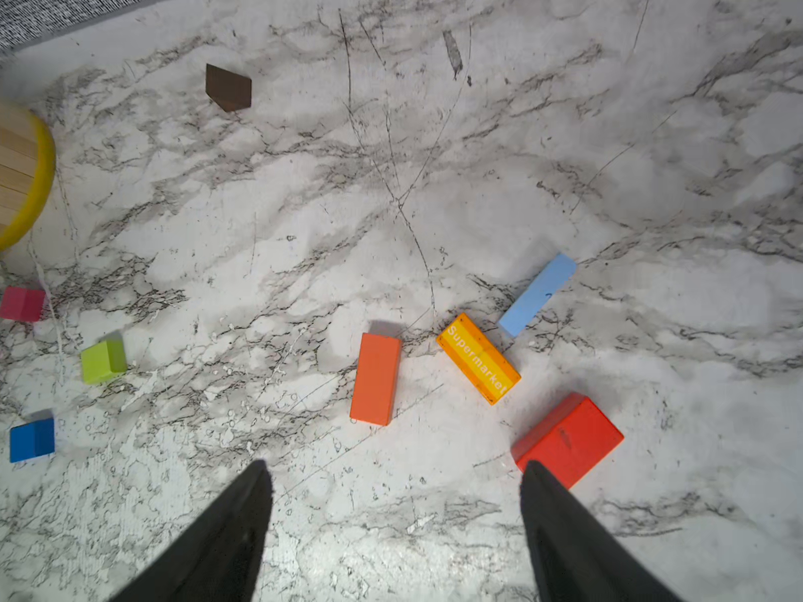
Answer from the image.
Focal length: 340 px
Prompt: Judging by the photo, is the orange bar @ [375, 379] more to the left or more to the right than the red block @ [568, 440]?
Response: Left.

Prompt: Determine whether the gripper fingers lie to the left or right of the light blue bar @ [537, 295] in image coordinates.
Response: Left.

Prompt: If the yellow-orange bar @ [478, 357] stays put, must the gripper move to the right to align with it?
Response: Yes.

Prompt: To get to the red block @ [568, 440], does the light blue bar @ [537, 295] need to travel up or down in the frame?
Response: Down.

